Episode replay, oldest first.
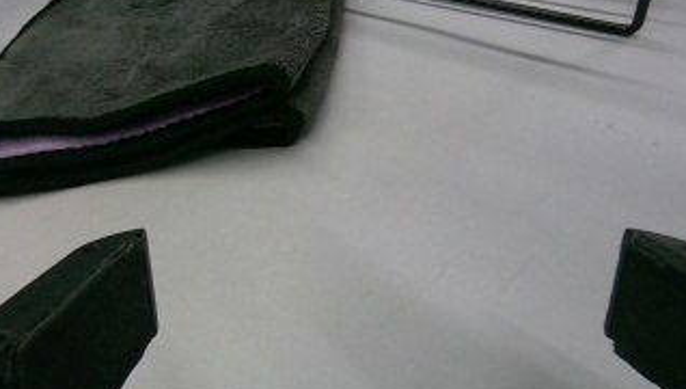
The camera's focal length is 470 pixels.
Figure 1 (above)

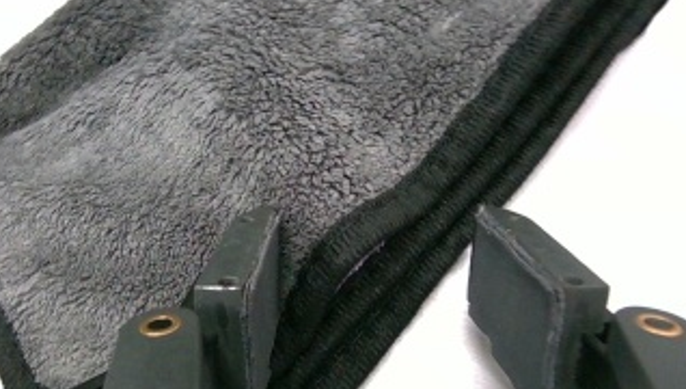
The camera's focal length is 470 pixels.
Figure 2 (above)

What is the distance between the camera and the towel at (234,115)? About 11.3 centimeters
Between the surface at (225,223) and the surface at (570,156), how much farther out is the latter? About 2.9 centimeters
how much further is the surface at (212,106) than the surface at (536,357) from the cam About 4.7 centimeters
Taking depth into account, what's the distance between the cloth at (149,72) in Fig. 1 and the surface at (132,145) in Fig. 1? About 4.0 centimeters
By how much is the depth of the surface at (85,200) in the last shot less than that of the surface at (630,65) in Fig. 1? 7.6 centimeters
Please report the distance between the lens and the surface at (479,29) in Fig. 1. About 22.6 centimeters
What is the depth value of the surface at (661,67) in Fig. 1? About 18.2 centimeters
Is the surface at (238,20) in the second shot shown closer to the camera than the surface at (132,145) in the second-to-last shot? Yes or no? Yes
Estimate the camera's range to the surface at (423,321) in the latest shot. About 9.6 centimeters
